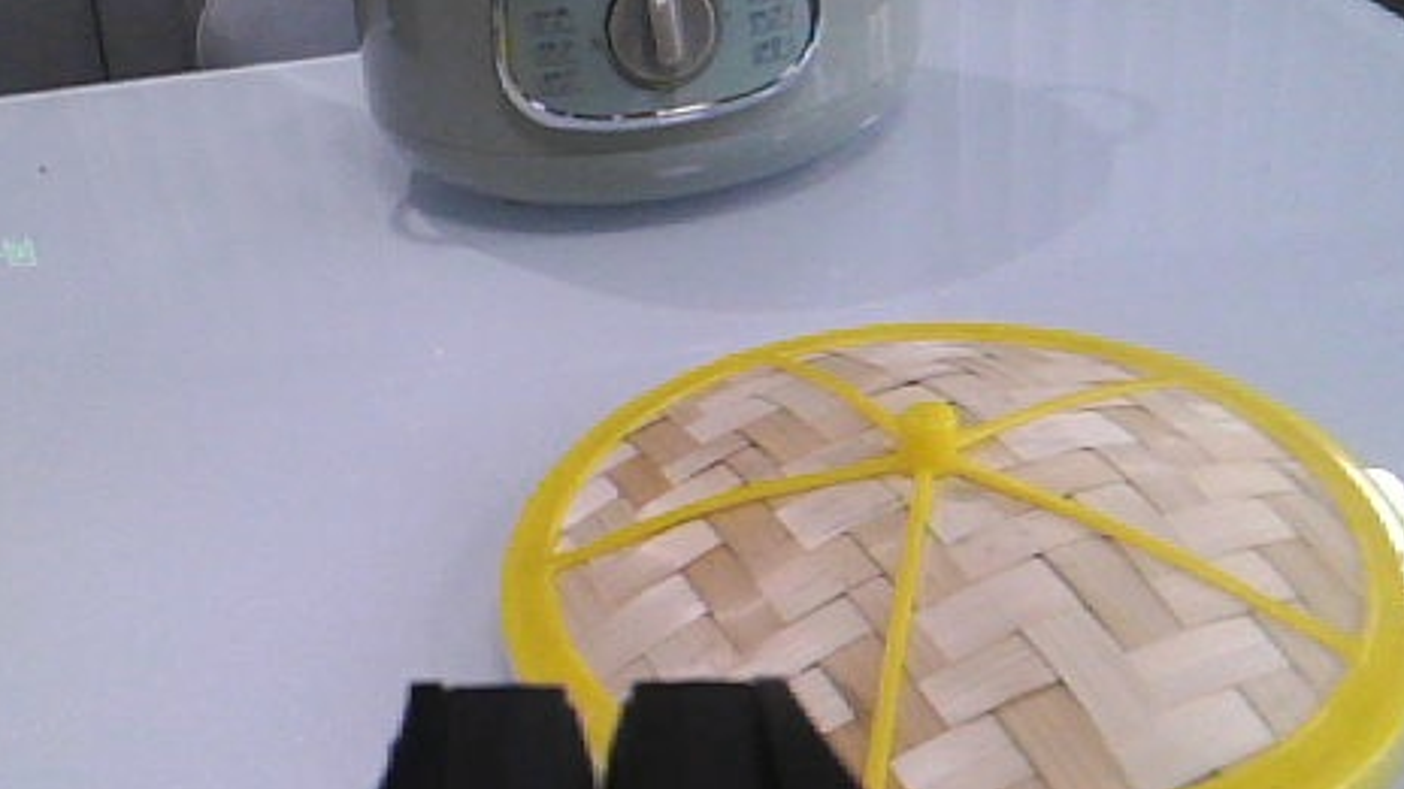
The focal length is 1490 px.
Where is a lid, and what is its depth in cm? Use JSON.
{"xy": [1087, 606], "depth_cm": 32.5}
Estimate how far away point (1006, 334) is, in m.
0.45
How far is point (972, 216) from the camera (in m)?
0.58
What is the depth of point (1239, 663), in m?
0.31
